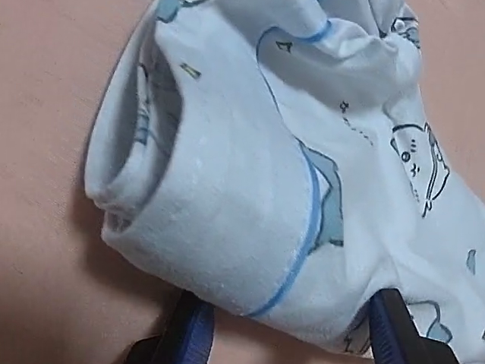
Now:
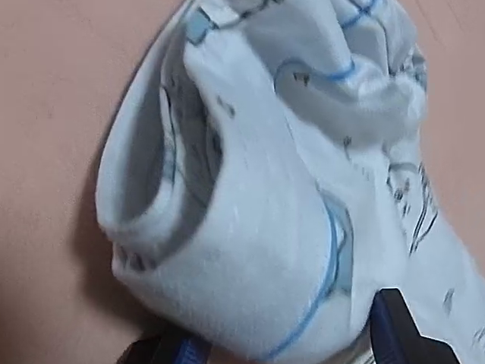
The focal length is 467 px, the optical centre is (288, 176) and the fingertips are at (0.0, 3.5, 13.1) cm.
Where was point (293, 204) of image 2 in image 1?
[266, 156]
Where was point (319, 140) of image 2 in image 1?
[312, 106]
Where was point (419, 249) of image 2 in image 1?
[433, 209]
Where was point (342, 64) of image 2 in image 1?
[316, 25]
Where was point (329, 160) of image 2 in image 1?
[322, 123]
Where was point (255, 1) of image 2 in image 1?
out of view
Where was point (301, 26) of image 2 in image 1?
out of view
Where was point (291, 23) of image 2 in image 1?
out of view
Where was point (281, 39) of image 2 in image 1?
[254, 9]
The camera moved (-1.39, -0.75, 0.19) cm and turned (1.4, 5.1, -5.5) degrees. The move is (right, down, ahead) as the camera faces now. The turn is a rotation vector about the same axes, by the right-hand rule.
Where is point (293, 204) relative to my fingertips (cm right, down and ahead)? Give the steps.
Same point in image 1: (266, 156)
Lens distortion: small
With the camera's turn undone = (266, 156) rotated by (-1.4, -5.1, 5.5) degrees = (226, 163)
Disparity in x = 226 - 293 = -67 px
Pixels from centre = 226 - 288 = -62 px
Depth = (focal length · move right - pixels from centre · move ahead) / disparity = (467 · (-1.39) - (-62) · 0.19) / (-67) = (-649.13 - (-11.78)) / (-67) = -637.35 / (-67) = 9.5 cm
Right of the camera = (x - centre x) · depth / focal length = (293 - 288) · 9.5 / 467 = 0.1 cm
Down from the camera = (y - centre y) · depth / focal length = (204 - 176) · 9.5 / 467 = 0.6 cm
From the fingertips = (right, down, depth) - fingertips = (0.1, 0.6, 9.5) - (0.0, 3.5, 13.1) = (0.1, -2.9, -3.6) cm
Between the fingers? no
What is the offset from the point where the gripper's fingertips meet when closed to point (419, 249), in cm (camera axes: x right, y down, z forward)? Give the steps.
Same point in image 1: (433, 209)
Lens distortion: small
With the camera's turn undone = (433, 209) rotated by (-1.4, -5.1, 5.5) degrees = (385, 231)
Disparity in x = 385 - 419 = -34 px
Pixels from centre = 385 - 288 = 97 px
Depth = (focal length · move right - pixels from centre · move ahead) / disparity = (467 · (-1.39) - 97 · 0.19) / (-34) = (-649.13 - 18.43) / (-34) = -667.56 / (-34) = 19.6 cm
Right of the camera ≈ 5.7 cm
Down from the camera ≈ 3.2 cm
From the fingertips = (right, down, depth) - fingertips = (5.7, 3.2, 19.6) - (0.0, 3.5, 13.1) = (5.7, -0.3, 6.5) cm
Between the fingers? no
